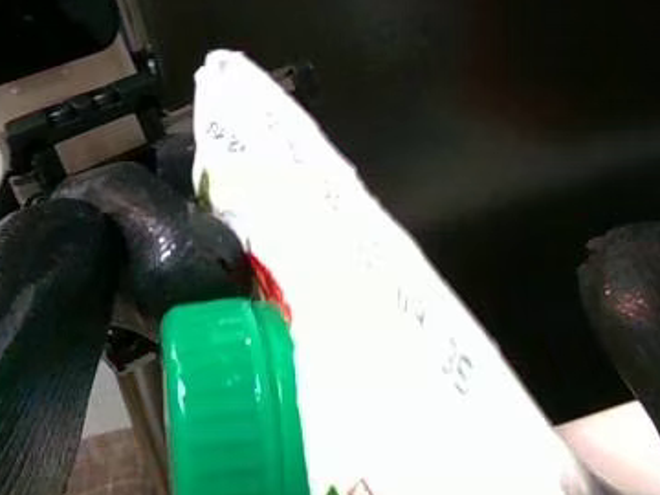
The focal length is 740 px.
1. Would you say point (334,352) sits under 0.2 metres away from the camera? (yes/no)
yes
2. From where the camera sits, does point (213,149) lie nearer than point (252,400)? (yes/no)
no
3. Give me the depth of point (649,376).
0.090 metres
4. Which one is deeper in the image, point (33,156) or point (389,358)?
point (33,156)
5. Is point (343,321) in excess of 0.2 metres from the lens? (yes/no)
no
